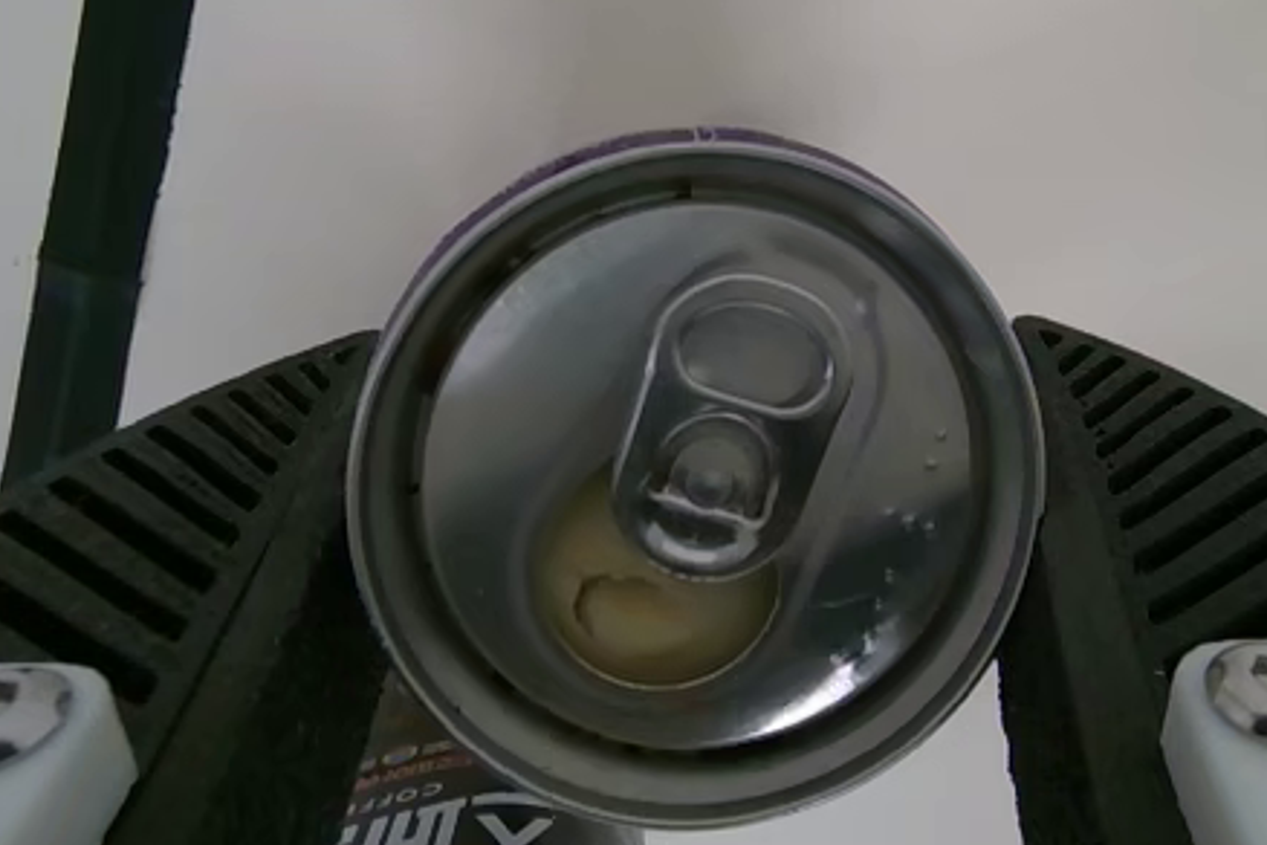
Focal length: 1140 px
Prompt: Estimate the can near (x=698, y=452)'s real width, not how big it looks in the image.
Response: approximately 5.5 cm

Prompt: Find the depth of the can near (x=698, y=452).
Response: approximately 8.8 cm

